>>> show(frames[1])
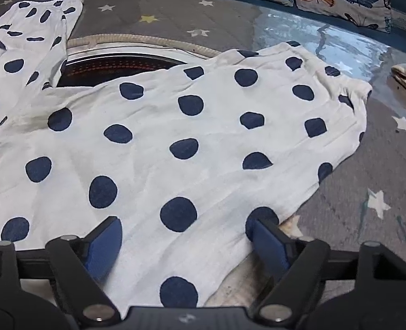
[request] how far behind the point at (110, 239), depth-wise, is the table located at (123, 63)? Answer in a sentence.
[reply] The table located at (123, 63) sits 16.0 cm further back.
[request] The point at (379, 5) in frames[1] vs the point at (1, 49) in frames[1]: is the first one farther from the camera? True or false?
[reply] True.
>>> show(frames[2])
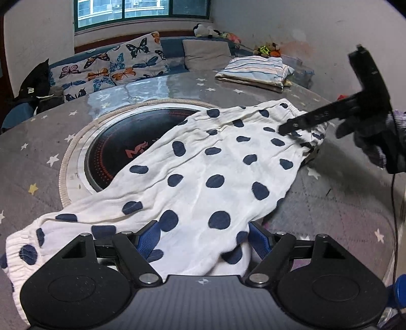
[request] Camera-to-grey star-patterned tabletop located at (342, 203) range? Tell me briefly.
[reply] Somewhere near 20.5 cm.
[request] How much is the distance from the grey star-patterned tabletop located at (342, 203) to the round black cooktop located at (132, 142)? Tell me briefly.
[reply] About 31.9 cm apart.
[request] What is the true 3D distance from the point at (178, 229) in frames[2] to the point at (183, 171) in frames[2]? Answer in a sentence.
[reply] It comes to 7.4 cm.
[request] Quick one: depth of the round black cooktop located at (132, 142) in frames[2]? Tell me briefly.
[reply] Approximately 26.8 cm.
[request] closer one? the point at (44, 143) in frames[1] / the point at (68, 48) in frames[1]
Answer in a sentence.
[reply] Pretty sure it's the point at (44, 143) in frames[1].
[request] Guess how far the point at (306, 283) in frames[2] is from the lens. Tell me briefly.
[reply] 5.2 cm.
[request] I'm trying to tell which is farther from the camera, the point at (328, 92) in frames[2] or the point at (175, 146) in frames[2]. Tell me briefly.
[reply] The point at (328, 92) in frames[2], I'd say.
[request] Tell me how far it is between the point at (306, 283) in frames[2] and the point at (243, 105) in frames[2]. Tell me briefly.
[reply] About 38.8 cm.
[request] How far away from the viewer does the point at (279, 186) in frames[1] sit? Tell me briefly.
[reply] Looks like 18.6 cm.
